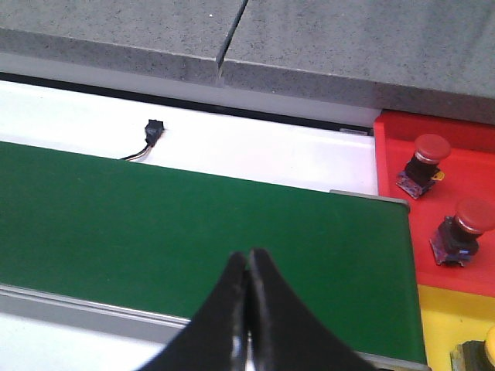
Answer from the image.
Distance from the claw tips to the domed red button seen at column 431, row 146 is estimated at 37 centimetres.
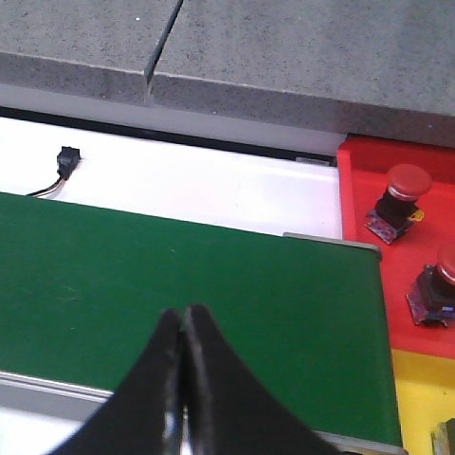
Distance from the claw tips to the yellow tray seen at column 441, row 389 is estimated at 34 centimetres.
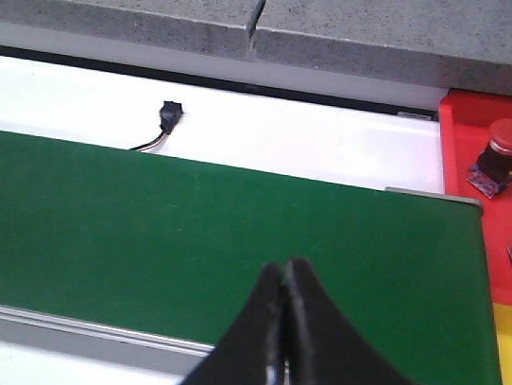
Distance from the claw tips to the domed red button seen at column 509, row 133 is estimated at 37 centimetres.
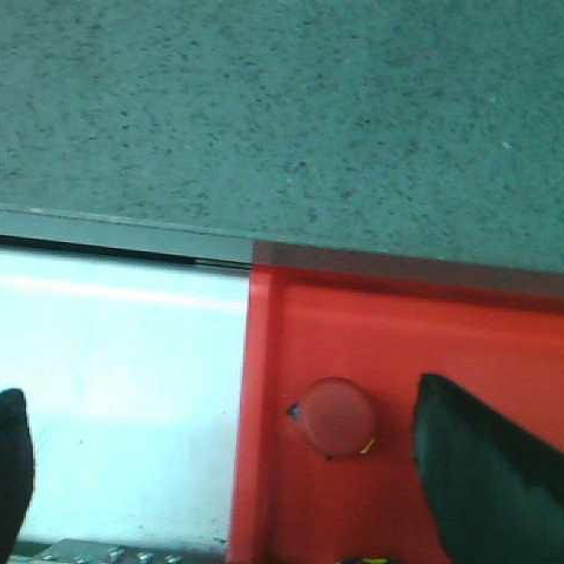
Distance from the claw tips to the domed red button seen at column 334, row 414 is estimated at 18 centimetres.
